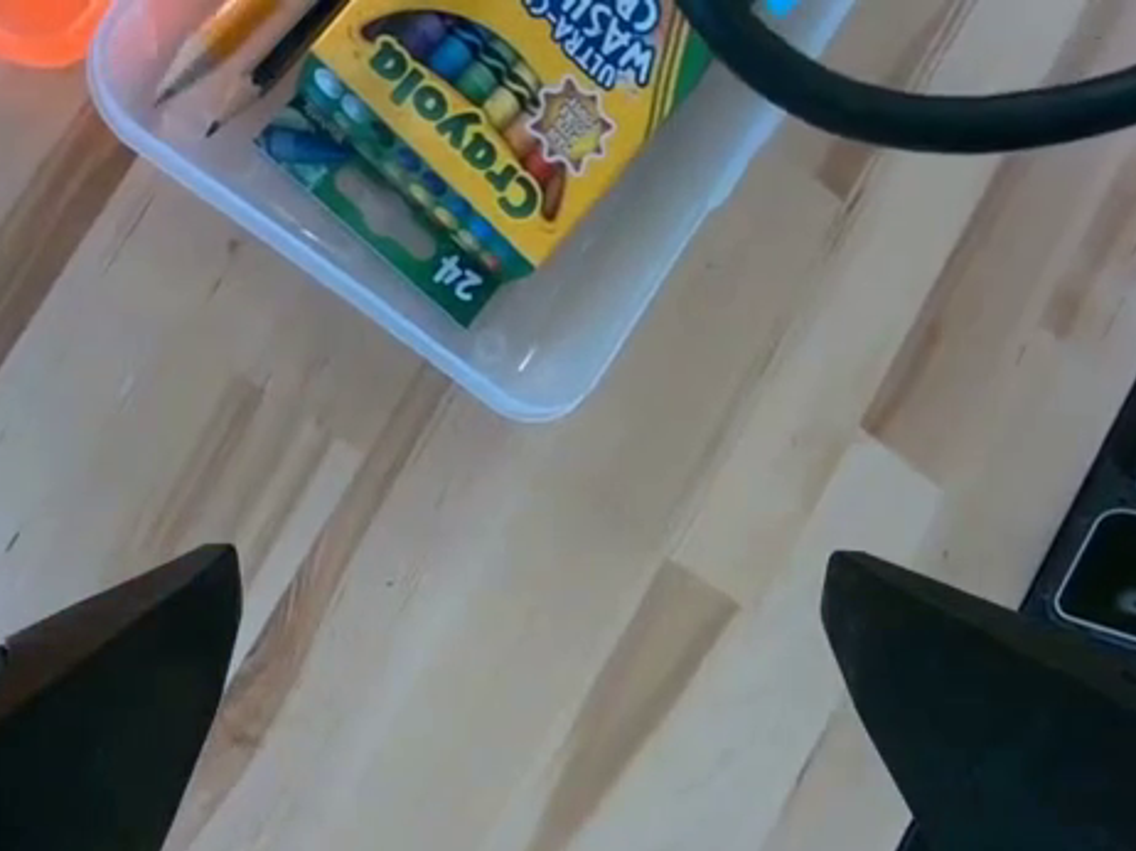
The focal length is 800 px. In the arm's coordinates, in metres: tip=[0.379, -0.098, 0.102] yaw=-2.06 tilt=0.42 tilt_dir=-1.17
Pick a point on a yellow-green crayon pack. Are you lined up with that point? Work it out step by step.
Yellow-green crayon pack: pixel (473, 124)
Going straight down, the gripper lands at: (404, 509)
Offset right in the image ≈ 0.011 m
Offset up in the image ≈ 0.093 m
Image right, in the arm's axes = (cos(yaw), sin(yaw)) = (cos(-2.06), sin(-2.06)) = (-0.470, -0.883)
Image up, in the arm's axes = (-sin(yaw), cos(yaw)) = (0.883, -0.470)
Move = offset right * image right + offset up * image up = 0.011 * (-0.470, -0.883) + 0.093 * (0.883, -0.470) = (0.077, -0.053) m
Goal = tip + move = (0.379, -0.098) + (0.077, -0.053) = (0.456, -0.151) m
Distance to move = sqrt(0.077^2 + (-0.053)^2) = 0.093 m
Lined up (within 0.02 m)? 0.093 >= 0.02, so no
